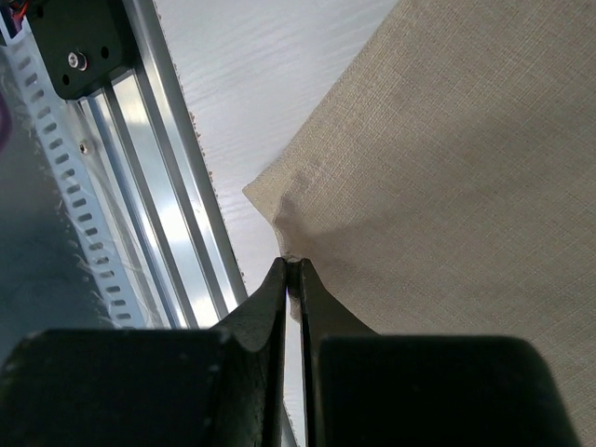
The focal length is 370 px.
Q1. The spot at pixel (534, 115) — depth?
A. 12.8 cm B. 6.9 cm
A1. A

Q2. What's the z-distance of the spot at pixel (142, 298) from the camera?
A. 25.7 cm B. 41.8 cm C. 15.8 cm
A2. A

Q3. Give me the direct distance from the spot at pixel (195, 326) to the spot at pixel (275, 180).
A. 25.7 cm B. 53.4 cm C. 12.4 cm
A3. C

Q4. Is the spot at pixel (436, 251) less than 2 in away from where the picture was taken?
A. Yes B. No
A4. B

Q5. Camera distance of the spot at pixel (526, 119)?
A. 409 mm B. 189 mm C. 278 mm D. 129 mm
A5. D

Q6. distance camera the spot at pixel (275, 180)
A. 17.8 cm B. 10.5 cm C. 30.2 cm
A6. A

